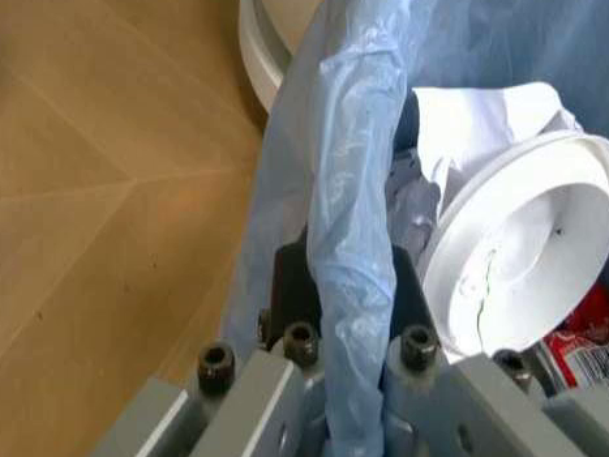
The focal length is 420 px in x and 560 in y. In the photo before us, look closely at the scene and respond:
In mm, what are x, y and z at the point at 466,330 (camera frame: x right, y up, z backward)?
(66, -31, -171)

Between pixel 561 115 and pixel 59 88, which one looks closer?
pixel 561 115

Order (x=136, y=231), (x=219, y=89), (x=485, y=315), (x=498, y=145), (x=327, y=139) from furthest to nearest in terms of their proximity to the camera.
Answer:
(x=219, y=89)
(x=136, y=231)
(x=485, y=315)
(x=498, y=145)
(x=327, y=139)

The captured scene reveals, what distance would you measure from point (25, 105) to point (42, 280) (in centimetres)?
19.0

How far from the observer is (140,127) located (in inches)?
21.51

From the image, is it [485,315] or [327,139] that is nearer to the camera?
[327,139]

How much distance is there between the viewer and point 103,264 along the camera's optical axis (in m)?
0.478

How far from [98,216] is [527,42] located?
1.540 feet

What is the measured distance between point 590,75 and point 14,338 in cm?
51.5

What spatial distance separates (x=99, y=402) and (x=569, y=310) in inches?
16.53

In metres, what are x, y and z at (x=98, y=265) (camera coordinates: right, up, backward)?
(-0.234, -0.032, -0.476)

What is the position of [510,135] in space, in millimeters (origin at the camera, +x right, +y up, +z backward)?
(78, 26, -160)

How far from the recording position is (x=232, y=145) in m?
0.556

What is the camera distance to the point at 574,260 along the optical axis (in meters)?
0.180

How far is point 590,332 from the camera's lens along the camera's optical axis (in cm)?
19.6

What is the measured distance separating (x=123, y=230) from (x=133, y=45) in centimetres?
21.9

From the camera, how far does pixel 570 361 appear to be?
18.6 cm

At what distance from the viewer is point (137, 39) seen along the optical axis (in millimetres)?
596

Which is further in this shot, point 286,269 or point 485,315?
point 485,315

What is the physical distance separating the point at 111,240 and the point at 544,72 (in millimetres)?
455

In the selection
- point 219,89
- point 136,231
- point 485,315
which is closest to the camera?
point 485,315

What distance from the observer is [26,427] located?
0.410 metres

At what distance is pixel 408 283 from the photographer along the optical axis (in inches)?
4.35
